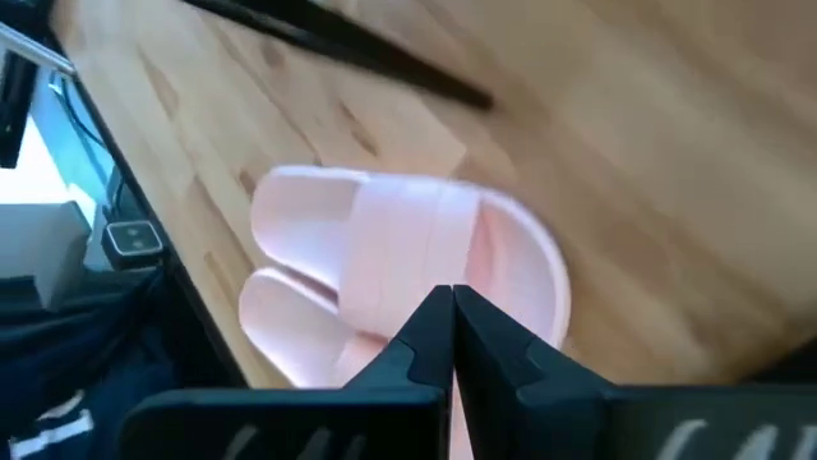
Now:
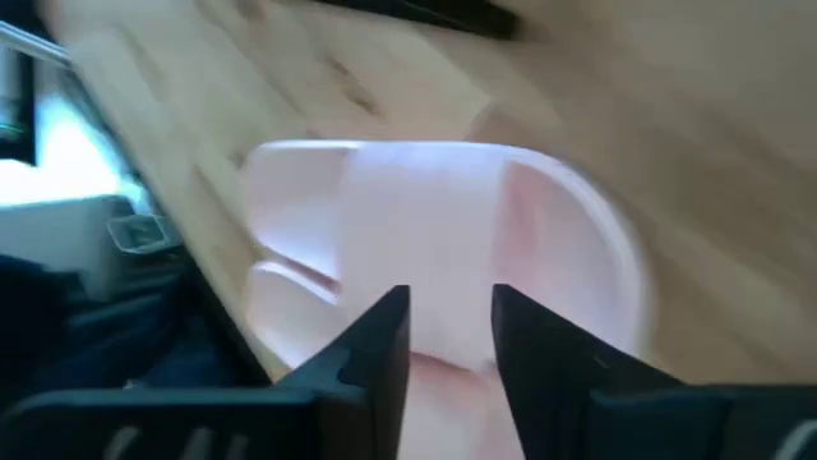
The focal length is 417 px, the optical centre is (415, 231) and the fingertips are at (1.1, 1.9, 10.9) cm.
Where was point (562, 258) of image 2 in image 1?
[513, 272]
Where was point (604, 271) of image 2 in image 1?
[543, 284]
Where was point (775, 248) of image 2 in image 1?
[658, 274]
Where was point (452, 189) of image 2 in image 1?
[437, 214]
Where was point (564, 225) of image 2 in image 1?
[517, 249]
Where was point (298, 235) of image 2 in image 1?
[301, 248]
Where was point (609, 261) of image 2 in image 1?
[548, 277]
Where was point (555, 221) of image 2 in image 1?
[511, 246]
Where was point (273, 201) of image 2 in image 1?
[282, 218]
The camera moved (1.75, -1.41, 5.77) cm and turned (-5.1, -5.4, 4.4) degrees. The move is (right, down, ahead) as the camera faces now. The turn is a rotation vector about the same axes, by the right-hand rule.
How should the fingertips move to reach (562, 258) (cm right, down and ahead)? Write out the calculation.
Same point in image 1: (513, 272)
Lens distortion: small
Corrected for the turn = (513, 272) rotated by (5.1, 5.4, -4.4) degrees = (557, 226)
Shift in y = 226 − 258 = -32 px
Pixels from centre = 226 − 231 = -5 px
Depth = (focal length × move down − pixels from centre × move ahead) / shift = (417 × (-1.41) − (-5) × 5.77) / (-32) = (-587.97 − (-28.85)) / (-32) = -559.12 / (-32) = 17.5 cm
Right of the camera = (x − centre x) × depth / focal length = (562 − 415) × 17.5 / 417 = 6.2 cm
Down from the camera = (y − centre y) × depth / focal length = (258 − 231) × 17.5 / 417 = 1.1 cm
From the fingertips = (right, down, depth) − fingertips = (6.2, 1.1, 17.5) − (1.1, 1.9, 10.9) = (5.1, -0.8, 6.6) cm
Would closing now pinch that exact spot? no
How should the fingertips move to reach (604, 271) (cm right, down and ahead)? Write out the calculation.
Same point in image 1: (543, 284)
Lens distortion: small
Corrected for the turn = (543, 284) rotated by (5.1, 5.4, -4.4) degrees = (589, 236)
Shift in y = 236 − 271 = -35 px
Pixels from centre = 236 − 231 = 5 px
Depth = (focal length × move down − pixels from centre × move ahead) / shift = (417 × (-1.41) − 5 × 5.77) / (-35) = (-587.97 − 28.85) / (-35) = -616.82 / (-35) = 17.6 cm
Right of the camera = (x − centre x) × depth / focal length = (604 − 415) × 17.6 / 417 = 8.0 cm
Down from the camera = (y − centre y) × depth / focal length = (271 − 231) × 17.6 / 417 = 1.7 cm
From the fingertips = (right, down, depth) − fingertips = (8.0, 1.7, 17.6) − (1.1, 1.9, 10.9) = (6.9, -0.2, 6.7) cm
Would closing now pinch that exact spot? no
